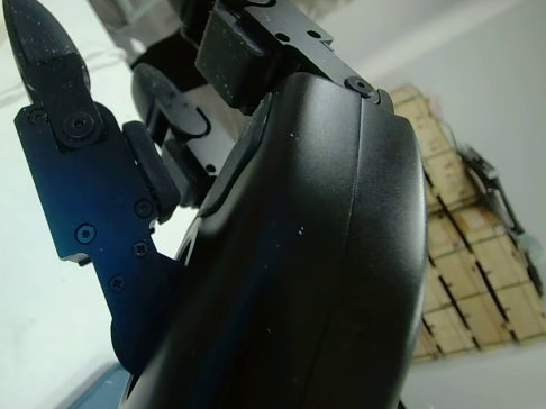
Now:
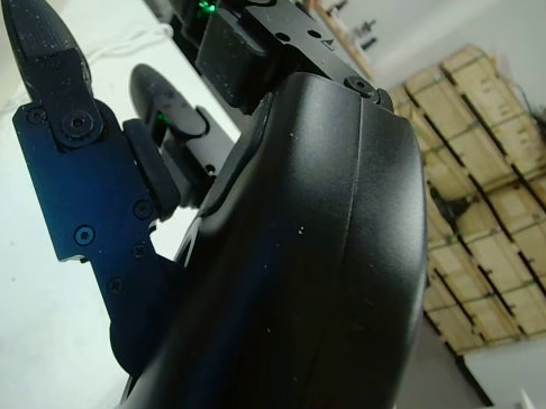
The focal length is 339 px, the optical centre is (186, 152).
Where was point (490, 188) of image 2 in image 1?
hidden
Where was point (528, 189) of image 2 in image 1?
[450, 219]
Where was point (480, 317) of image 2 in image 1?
hidden
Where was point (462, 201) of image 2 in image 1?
hidden
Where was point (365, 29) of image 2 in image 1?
hidden
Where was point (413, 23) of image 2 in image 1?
[362, 58]
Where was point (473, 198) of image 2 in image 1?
hidden
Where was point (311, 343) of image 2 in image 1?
on the gripper
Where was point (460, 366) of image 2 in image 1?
hidden
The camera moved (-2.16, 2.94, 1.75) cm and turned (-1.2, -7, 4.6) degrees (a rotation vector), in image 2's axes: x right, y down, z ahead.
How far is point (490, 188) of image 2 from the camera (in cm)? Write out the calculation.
Same point in image 1: hidden, so can't triangulate
Estimated depth ~ 239.6 cm
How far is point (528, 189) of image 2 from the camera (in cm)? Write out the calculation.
Same point in image 1: (450, 219)
Lens distortion: too large to triangulate
Estimated depth ~ 226.0 cm
